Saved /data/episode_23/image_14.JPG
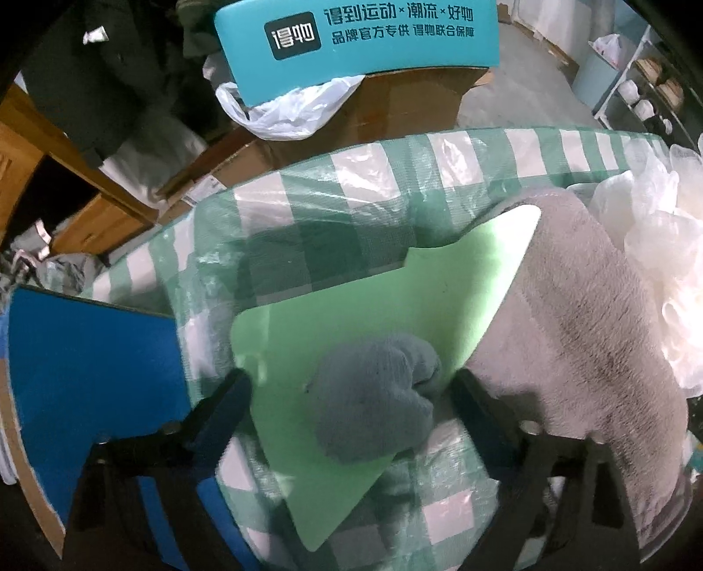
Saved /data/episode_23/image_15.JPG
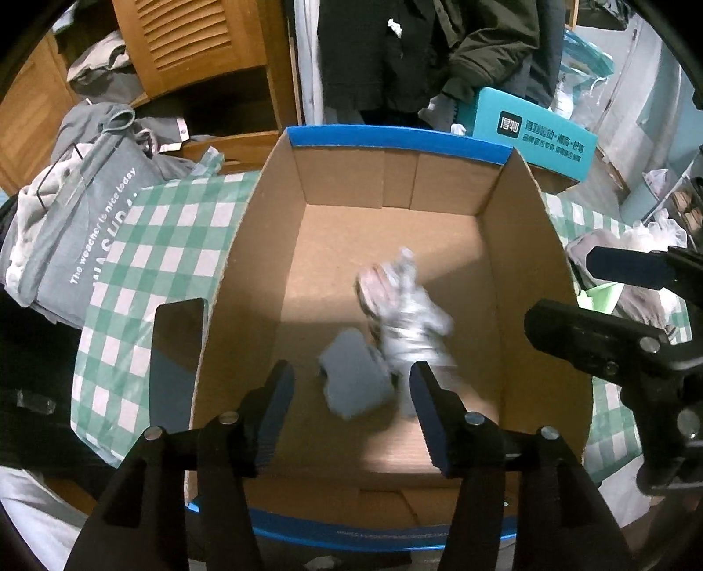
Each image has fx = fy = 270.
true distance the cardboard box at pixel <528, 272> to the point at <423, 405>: 17 centimetres
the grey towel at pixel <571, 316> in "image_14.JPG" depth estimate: 8 centimetres
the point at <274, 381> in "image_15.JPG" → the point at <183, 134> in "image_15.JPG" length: 89 centimetres
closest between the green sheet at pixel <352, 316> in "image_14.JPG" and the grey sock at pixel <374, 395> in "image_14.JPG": the grey sock
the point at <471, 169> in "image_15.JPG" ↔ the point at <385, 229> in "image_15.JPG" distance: 12 centimetres
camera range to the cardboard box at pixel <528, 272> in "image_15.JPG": 19 centimetres
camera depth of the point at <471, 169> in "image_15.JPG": 23 centimetres
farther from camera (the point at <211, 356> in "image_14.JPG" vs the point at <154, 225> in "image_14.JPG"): the point at <154, 225> in "image_14.JPG"
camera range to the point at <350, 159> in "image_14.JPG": 14 centimetres
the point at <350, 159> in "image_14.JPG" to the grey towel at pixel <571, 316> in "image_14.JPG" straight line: 14 centimetres
